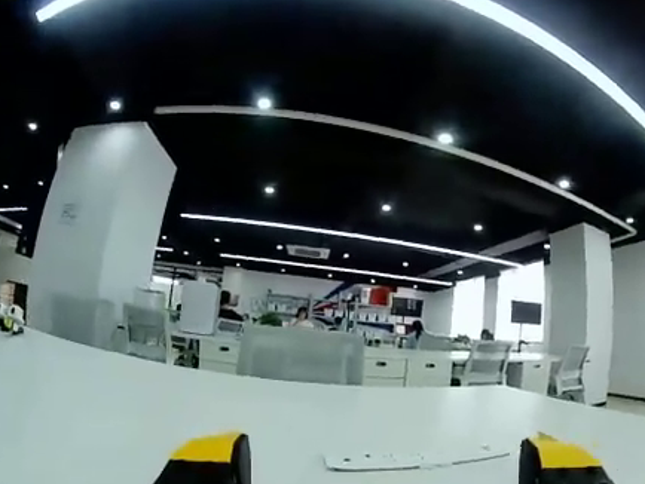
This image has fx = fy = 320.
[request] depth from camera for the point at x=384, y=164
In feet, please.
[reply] 10.7ft from the camera.
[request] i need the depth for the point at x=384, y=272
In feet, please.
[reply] Roughly 15.2ft from the viewpoint.
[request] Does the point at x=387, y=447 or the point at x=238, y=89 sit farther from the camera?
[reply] The point at x=238, y=89 is further.
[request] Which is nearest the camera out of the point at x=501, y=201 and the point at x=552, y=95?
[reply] The point at x=552, y=95 is closer.
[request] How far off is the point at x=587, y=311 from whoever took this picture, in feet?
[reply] The depth is 8.7ft.
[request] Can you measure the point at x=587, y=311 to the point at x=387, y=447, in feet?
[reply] Somewhere around 12.7ft.
